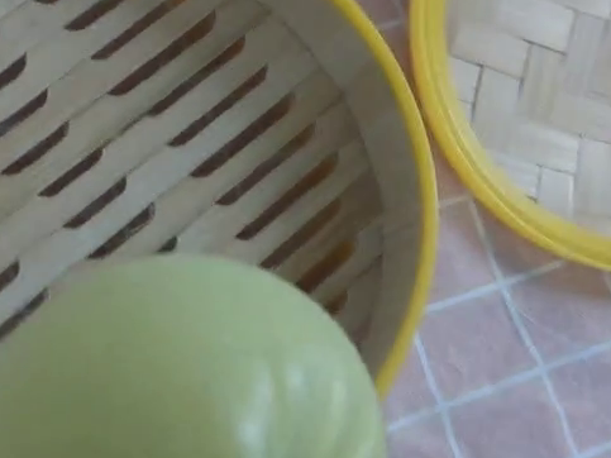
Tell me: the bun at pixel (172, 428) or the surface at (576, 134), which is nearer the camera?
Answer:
bun at pixel (172, 428)
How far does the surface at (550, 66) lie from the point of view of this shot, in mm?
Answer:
501
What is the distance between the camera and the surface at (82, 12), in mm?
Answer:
413
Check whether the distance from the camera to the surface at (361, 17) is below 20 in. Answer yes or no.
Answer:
Yes
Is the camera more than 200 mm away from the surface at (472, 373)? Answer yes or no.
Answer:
Yes
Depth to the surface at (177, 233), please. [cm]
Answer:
40.3
